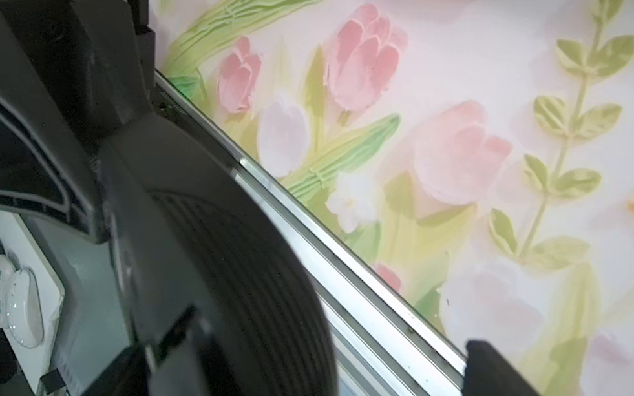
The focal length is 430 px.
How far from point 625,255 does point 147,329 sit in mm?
255

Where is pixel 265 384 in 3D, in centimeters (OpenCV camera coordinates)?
(-0.8, 2.6, 7.2)

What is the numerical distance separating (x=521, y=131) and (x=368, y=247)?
0.136m

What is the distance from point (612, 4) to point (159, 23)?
40.3 centimetres

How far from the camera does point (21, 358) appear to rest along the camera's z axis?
76.6 centimetres

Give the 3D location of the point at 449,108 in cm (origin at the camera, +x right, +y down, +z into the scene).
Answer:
(8.6, -5.6, 28.2)

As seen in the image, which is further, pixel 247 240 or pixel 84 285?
pixel 84 285

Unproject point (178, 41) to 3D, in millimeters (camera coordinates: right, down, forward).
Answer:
(-145, -154, 430)

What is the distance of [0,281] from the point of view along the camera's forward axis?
0.722 meters

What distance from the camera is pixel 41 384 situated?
2.350ft

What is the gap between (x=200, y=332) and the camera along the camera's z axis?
2.88 inches

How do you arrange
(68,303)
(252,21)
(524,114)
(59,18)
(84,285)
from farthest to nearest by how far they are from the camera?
(68,303)
(84,285)
(252,21)
(524,114)
(59,18)

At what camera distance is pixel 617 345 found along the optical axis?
10.20 inches

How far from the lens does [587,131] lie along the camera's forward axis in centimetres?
24.1

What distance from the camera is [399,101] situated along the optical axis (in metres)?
0.301

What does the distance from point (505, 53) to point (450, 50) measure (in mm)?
33

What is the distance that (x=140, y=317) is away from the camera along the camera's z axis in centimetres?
8.7

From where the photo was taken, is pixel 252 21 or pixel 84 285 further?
pixel 84 285

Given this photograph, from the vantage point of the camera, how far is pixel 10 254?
0.732m

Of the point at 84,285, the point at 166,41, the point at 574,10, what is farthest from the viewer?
the point at 84,285

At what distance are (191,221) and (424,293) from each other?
26.8 centimetres

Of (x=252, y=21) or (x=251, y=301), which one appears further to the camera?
(x=252, y=21)

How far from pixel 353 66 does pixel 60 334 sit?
0.643m
